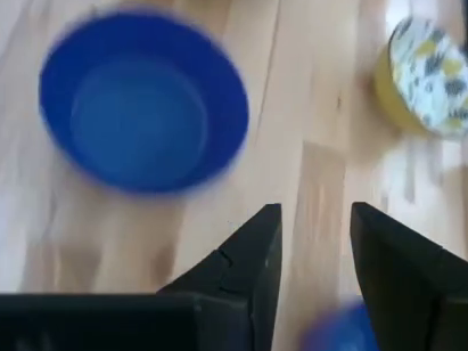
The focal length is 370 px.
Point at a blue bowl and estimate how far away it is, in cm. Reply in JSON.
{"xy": [145, 103], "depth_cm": 26.4}
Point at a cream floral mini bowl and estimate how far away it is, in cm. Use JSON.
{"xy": [424, 73], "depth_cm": 40.2}
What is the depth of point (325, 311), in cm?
29.4
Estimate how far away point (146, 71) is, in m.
0.26
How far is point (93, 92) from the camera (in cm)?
24.7
